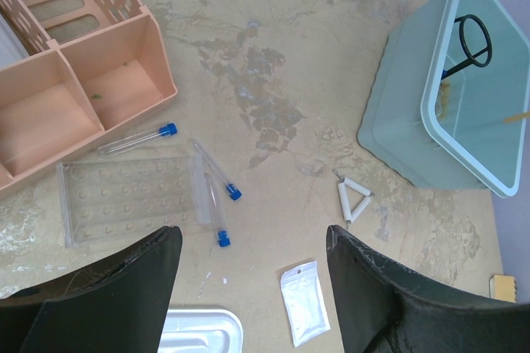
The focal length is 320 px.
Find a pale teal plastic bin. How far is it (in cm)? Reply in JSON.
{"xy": [458, 152], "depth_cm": 37.8}
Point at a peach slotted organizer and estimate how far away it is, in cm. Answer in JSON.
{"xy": [48, 107], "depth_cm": 28.1}
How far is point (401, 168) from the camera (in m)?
0.504
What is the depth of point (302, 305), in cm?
41.3
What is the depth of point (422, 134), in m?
0.387
